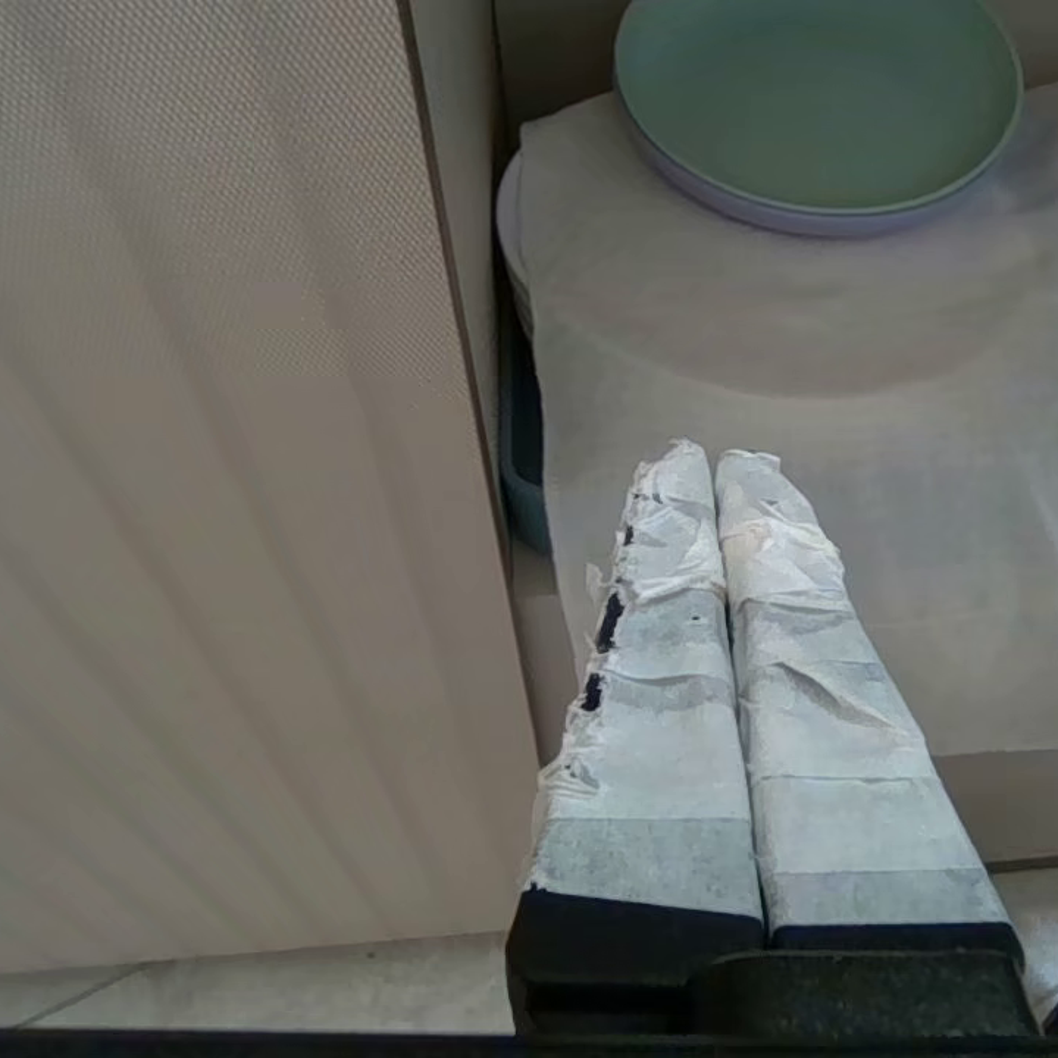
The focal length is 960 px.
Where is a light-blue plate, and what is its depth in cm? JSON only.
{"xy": [823, 108], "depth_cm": 48.1}
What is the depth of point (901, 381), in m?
0.38
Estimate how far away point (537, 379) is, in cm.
38.1
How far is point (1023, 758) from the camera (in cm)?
52.9
